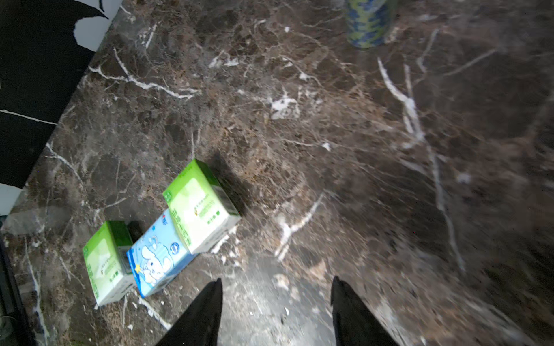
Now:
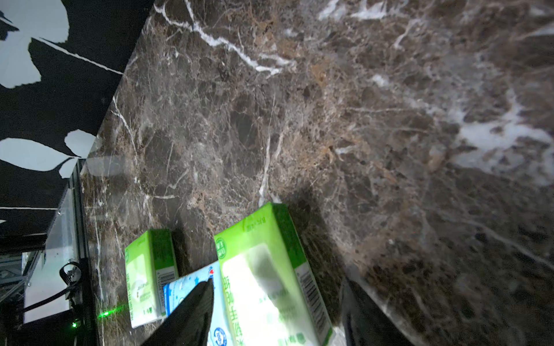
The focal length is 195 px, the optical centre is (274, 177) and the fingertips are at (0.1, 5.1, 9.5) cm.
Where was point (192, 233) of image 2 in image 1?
[145, 217]
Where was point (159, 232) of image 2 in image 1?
[116, 222]
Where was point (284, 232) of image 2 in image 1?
[204, 171]
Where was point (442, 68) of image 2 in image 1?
[262, 82]
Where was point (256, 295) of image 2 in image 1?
[192, 206]
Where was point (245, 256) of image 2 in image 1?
[183, 190]
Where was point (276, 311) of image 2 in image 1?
[203, 208]
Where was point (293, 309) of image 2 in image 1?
[212, 201]
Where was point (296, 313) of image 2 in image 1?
[214, 202]
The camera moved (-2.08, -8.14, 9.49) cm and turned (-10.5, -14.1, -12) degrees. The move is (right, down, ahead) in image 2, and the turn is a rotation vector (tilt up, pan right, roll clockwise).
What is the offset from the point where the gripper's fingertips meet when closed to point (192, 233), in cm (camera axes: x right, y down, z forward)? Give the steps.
Match in image 1: (145, 217)
Lens distortion: small
With the camera's turn undone = (145, 217) rotated by (10.5, 14.1, 12) degrees = (205, 159)
Shift in y = 159 - 233 = -74 px
Pixels from centre = 159 - 177 = -18 px
Depth = (focal length · move down - pixels from centre · move ahead) / shift = (195 · (-8.14) - (-18) · 9.49) / (-74) = (-1587.3 - (-170.82)) / (-74) = -1416.48 / (-74) = 19.1 cm
Right of the camera ≈ -8.1 cm
Down from the camera ≈ 5.2 cm
From the fingertips = (right, down, depth) - fingertips = (-8.1, 5.2, 19.1) - (0.1, 5.1, 9.5) = (-8.2, 0.1, 9.6) cm
Is that point where the fingertips would close? no
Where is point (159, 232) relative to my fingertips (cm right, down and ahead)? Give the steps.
Match in image 1: (116, 222)
Lens distortion: small
With the camera's turn undone = (116, 222) rotated by (10.5, 14.1, 12) degrees = (183, 158)
Shift in y = 158 - 232 = -74 px
Pixels from centre = 158 - 177 = -19 px
Depth = (focal length · move down - pixels from centre · move ahead) / shift = (195 · (-8.14) - (-19) · 9.49) / (-74) = (-1587.3 - (-180.31)) / (-74) = -1406.99 / (-74) = 19.0 cm
Right of the camera ≈ -11.2 cm
Down from the camera ≈ 5.0 cm
From the fingertips = (right, down, depth) - fingertips = (-11.2, 5.0, 19.0) - (0.1, 5.1, 9.5) = (-11.3, -0.1, 9.5) cm
Is that point where the fingertips would close? no
